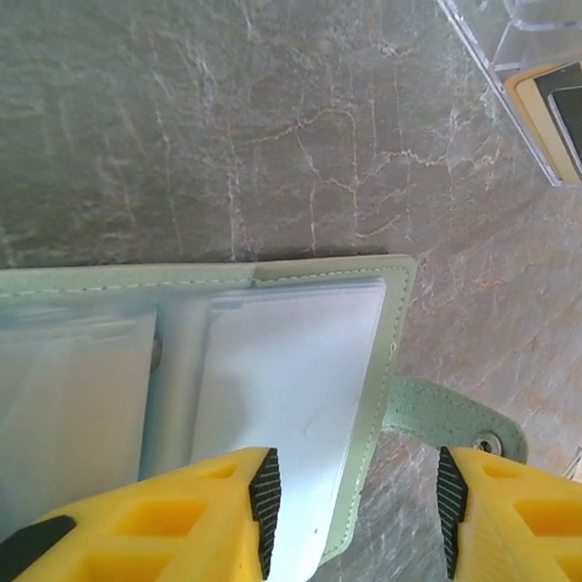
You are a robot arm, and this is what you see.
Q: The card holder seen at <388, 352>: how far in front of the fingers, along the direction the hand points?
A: 54 millimetres
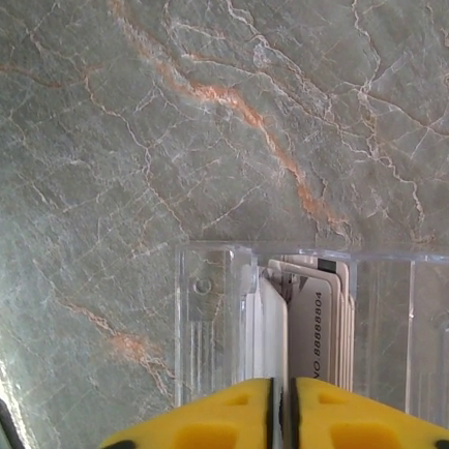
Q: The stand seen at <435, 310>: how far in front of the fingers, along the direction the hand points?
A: 87 millimetres
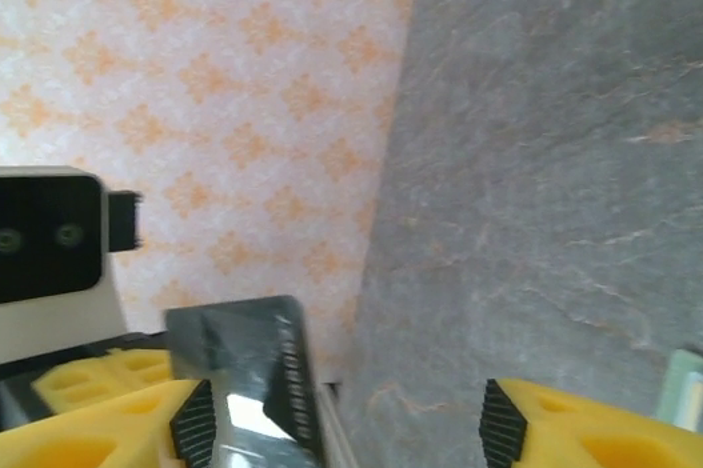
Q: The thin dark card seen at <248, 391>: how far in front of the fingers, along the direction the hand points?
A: 5 millimetres
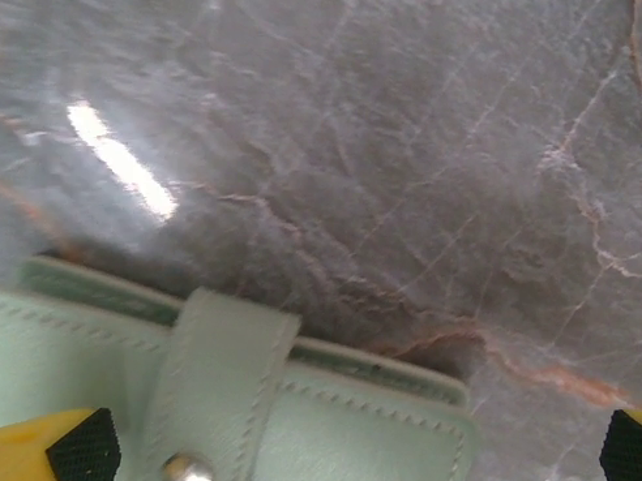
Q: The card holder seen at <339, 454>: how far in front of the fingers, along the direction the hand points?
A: 6 millimetres
